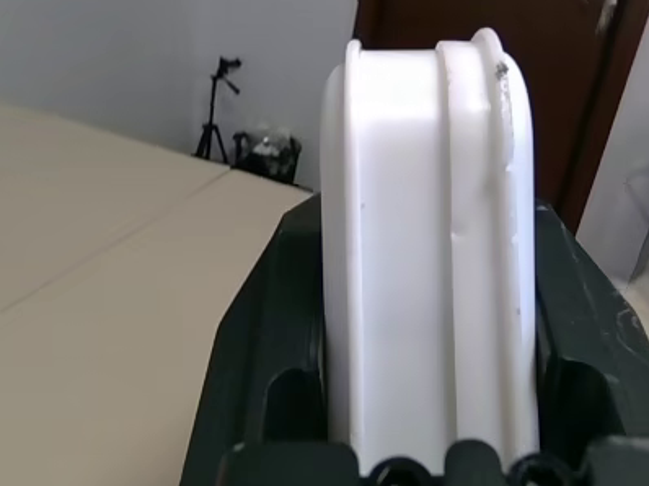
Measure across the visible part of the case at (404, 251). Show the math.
True span ≈ 2.8 cm
Endpoints: (323, 254), (532, 248)
Span in pixels = sqrt((532 - 323)^2 + (254 - 248)^2) = 209 px
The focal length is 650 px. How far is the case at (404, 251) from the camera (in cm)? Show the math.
Distance from the camera = focal length * true span / span in pixels = 650 * 2.8 / 209 = 8.7 cm
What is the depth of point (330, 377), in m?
0.085
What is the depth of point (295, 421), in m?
0.081
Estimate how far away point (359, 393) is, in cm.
8.2
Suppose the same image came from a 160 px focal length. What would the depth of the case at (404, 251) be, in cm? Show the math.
Distance from the camera = focal length * true span / span in pixels = 160 * 2.8 / 209 = 2.1 cm
